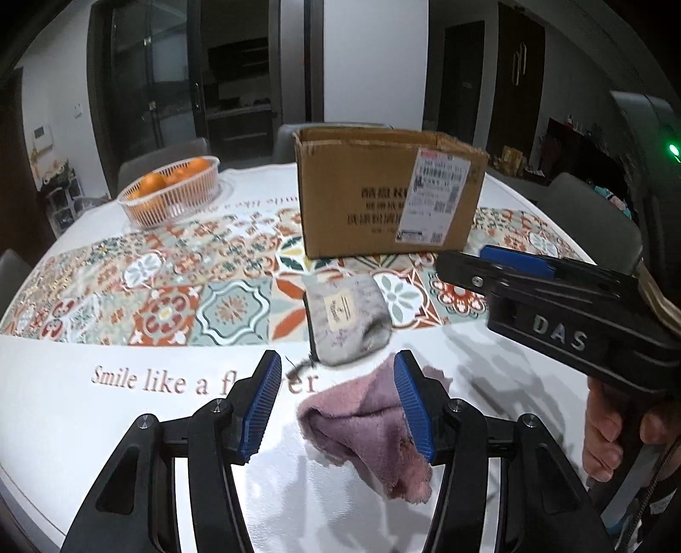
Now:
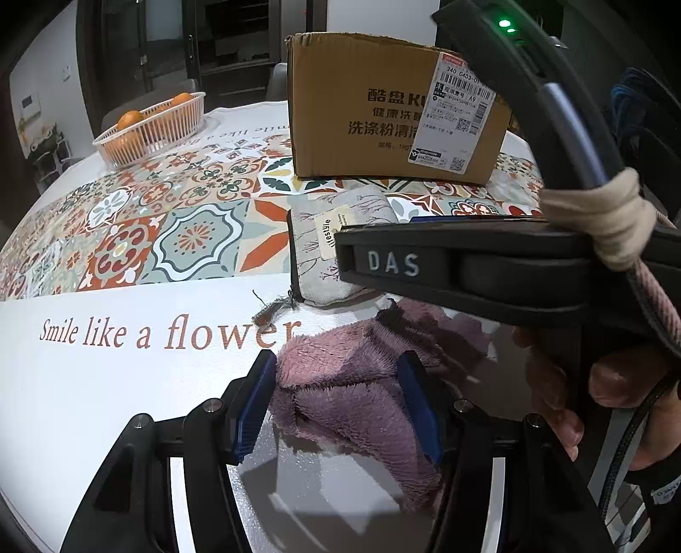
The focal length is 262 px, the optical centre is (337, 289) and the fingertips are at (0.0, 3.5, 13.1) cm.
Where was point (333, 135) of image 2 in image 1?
[335, 226]
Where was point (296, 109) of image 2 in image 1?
[305, 207]
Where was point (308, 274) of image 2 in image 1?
[322, 342]
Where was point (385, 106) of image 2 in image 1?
[375, 201]
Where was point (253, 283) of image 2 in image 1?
[283, 349]
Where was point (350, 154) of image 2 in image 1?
[349, 240]
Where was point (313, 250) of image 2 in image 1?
[324, 324]
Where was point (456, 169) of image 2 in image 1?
[435, 242]
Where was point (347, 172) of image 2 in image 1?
[347, 253]
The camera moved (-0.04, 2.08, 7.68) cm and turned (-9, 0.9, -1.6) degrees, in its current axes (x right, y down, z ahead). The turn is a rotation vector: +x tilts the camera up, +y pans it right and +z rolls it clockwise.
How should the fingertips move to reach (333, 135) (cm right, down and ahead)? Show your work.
Same point in image 1: (335, 226)
Lens distortion: too large to triangulate
Depth by eye ≈ 21.1 cm
Right of the camera ≈ -0.3 cm
Down from the camera ≈ -14.1 cm
Offset = (right, down, depth) − fingertips = (-0.3, -14.1, 21.1) − (0.0, 3.5, 13.1) = (-0.3, -17.6, 8.0) cm
Is that point where the fingertips would close? no
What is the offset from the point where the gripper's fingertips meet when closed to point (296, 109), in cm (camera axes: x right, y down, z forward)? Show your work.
Same point in image 1: (305, 207)
Lens distortion: too large to triangulate
Depth by eye ≈ 18.7 cm
Right of the camera ≈ -3.6 cm
Down from the camera ≈ -15.6 cm
Offset = (right, down, depth) − fingertips = (-3.6, -15.6, 18.7) − (0.0, 3.5, 13.1) = (-3.6, -19.1, 5.6) cm
Is that point where the fingertips would close? no
